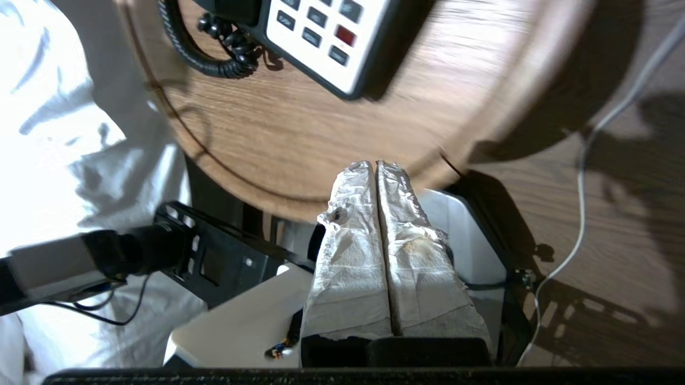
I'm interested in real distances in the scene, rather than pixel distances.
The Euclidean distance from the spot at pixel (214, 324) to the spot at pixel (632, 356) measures 90.1 cm.
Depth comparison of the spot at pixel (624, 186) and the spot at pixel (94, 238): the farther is the spot at pixel (624, 186).
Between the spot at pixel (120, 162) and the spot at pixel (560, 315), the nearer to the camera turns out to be the spot at pixel (120, 162).
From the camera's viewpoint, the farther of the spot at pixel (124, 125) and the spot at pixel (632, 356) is the spot at pixel (632, 356).
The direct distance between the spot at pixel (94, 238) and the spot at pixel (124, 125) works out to 25.0 cm.
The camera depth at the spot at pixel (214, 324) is 36.6 cm.
